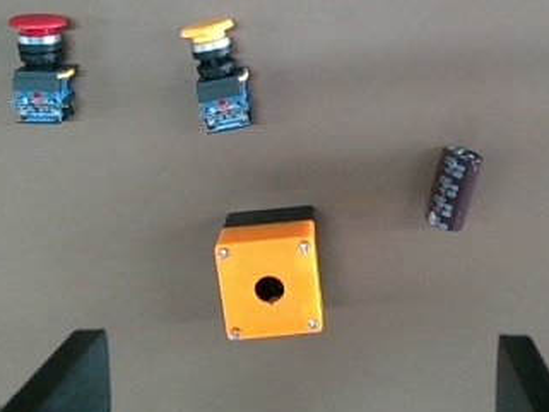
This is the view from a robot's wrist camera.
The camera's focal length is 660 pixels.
(1) Dragging the red-capped button at column 28, row 23 to the left in the image: toward the centre or away from the centre?
Solution: away from the centre
(2) Would a small leftward shift of the gripper, as seen by the wrist camera, take it away from or toward the red-capped button at column 28, row 23?
Solution: toward
